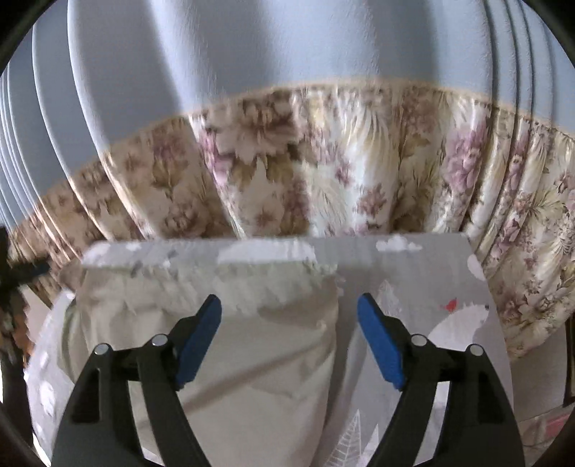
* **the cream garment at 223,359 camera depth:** 222 millimeters
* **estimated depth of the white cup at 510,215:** Not in this picture
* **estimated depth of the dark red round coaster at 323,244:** Not in frame
